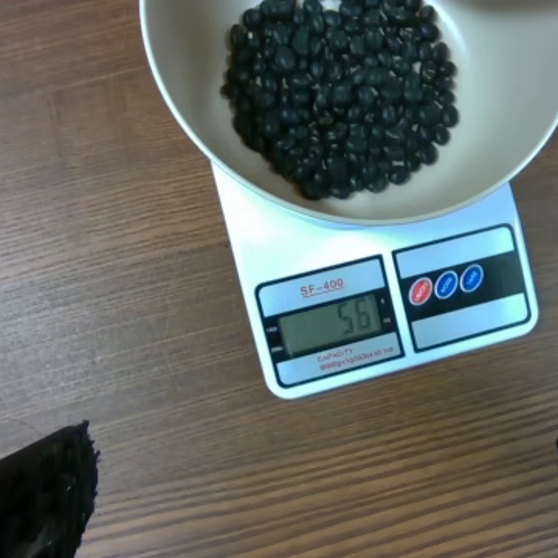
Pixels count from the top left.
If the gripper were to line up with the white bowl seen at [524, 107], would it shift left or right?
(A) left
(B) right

(B) right

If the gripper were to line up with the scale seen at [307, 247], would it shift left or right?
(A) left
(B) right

(A) left

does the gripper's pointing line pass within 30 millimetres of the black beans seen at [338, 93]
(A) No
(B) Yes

(A) No

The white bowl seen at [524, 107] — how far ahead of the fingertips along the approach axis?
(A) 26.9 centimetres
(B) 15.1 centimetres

(B) 15.1 centimetres

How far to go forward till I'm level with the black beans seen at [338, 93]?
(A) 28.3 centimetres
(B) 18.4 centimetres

(B) 18.4 centimetres

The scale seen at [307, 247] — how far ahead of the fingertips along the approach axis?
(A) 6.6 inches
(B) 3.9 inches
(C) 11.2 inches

(A) 6.6 inches

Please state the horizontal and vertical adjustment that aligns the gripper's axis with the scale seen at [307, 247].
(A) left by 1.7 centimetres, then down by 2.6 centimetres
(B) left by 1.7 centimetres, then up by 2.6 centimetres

(A) left by 1.7 centimetres, then down by 2.6 centimetres

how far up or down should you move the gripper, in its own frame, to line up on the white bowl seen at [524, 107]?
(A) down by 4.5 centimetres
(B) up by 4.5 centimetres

(B) up by 4.5 centimetres

